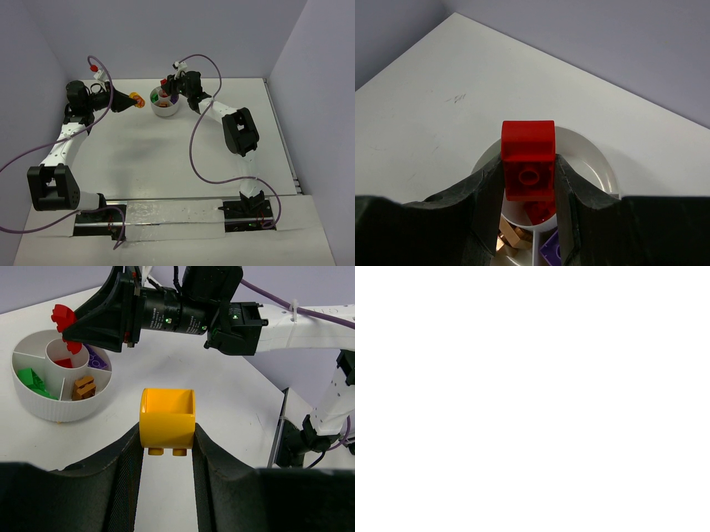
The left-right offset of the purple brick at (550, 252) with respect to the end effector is 1.7 cm right.
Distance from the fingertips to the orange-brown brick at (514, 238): 8.5 cm.
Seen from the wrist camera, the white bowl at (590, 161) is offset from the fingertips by 6.6 cm right.
